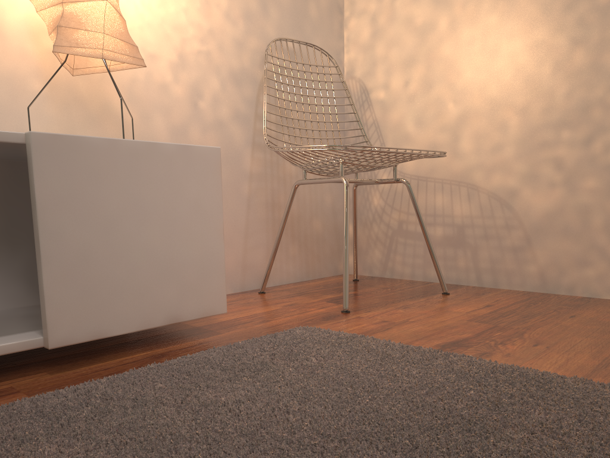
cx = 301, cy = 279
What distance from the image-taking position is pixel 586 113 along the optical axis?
1.61 meters

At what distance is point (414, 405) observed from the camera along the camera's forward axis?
749 mm

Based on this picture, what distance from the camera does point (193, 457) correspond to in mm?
608

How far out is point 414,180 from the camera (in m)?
2.04

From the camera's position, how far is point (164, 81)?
160cm

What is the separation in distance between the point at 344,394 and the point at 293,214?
4.41 ft

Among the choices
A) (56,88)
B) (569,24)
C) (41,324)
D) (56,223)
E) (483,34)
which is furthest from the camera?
(483,34)

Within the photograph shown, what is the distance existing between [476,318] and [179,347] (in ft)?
2.54

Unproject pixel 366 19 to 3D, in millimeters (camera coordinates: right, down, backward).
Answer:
(261, -1042, -2109)

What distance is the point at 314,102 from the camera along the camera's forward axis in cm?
209

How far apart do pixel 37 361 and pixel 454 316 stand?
3.33 ft

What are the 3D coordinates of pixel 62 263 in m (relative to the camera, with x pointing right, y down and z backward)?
(-0.44, -0.03, -0.97)

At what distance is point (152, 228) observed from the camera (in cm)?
110

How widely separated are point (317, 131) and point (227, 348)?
51.7 inches

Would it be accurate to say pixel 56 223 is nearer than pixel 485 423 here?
No

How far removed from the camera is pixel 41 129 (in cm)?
136

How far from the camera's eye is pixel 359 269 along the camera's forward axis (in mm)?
2277

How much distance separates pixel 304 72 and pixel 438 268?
86cm

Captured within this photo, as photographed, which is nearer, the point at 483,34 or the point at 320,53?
the point at 483,34

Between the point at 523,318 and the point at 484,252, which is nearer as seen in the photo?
the point at 523,318

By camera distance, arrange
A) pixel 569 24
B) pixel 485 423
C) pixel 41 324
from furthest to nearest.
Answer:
pixel 569 24, pixel 41 324, pixel 485 423

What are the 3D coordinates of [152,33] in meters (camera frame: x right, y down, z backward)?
(-0.44, -0.73, -1.56)

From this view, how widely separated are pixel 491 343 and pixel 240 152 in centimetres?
110
